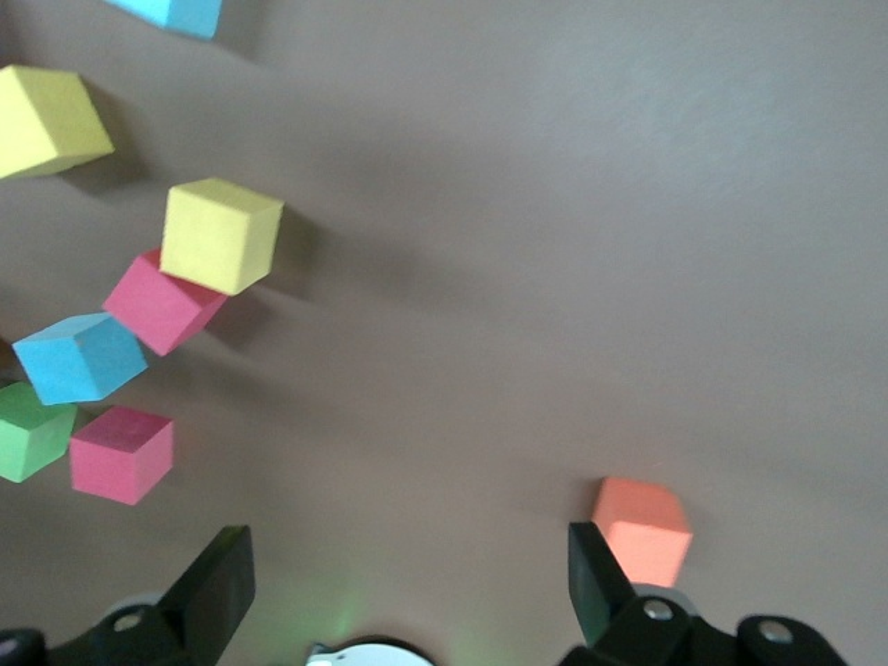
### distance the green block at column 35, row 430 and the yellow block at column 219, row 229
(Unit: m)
0.279

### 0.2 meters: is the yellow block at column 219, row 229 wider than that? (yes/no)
No.

